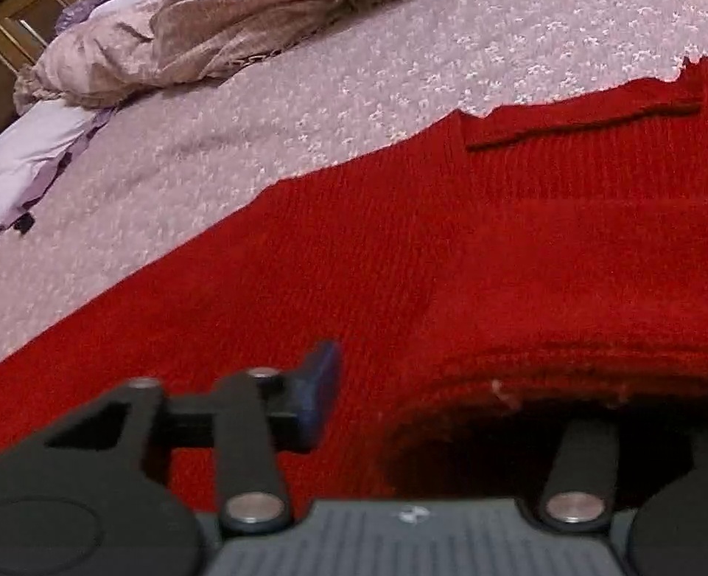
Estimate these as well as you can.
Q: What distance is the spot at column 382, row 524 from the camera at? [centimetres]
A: approximately 5.8 centimetres
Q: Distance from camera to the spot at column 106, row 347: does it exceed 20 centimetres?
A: yes
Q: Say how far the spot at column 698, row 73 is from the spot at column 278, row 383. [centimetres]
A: approximately 24.9 centimetres
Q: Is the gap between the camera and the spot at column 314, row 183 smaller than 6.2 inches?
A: no
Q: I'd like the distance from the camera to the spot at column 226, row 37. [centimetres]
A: approximately 63.4 centimetres
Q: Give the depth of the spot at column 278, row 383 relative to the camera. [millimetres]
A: approximately 106 millimetres
